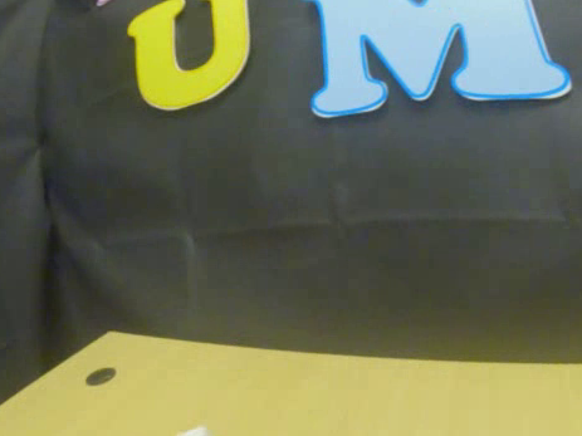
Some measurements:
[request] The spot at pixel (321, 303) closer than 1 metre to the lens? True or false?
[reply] true
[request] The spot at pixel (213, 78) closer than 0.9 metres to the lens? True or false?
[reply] true
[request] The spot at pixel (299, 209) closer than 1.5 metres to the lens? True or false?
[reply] true
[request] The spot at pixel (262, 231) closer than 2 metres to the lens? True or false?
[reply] true
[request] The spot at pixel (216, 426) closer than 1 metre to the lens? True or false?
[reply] true
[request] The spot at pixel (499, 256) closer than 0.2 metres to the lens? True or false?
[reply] false
